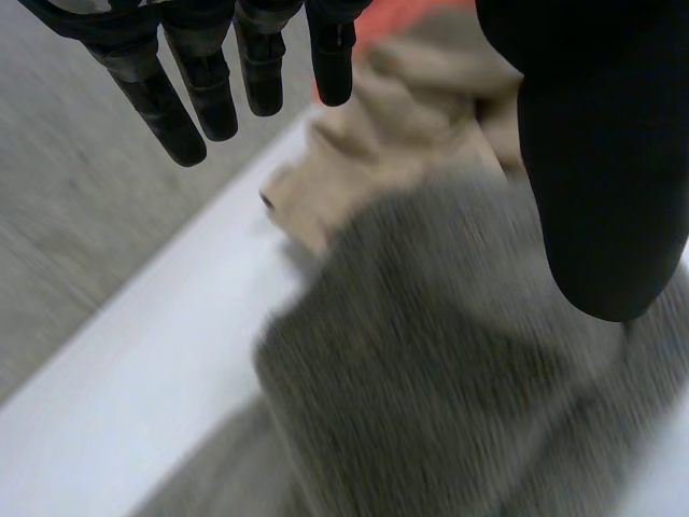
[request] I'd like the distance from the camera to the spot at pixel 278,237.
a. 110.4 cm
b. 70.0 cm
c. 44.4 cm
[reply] c. 44.4 cm
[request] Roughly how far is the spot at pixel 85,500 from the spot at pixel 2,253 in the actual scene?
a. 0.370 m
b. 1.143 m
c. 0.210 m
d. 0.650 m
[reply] a. 0.370 m
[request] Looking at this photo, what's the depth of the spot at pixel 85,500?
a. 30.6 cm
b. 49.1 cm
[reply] a. 30.6 cm
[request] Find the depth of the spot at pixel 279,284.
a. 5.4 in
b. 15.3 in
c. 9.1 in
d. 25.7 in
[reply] b. 15.3 in
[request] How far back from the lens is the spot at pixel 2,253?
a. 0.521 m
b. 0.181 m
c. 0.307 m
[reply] a. 0.521 m
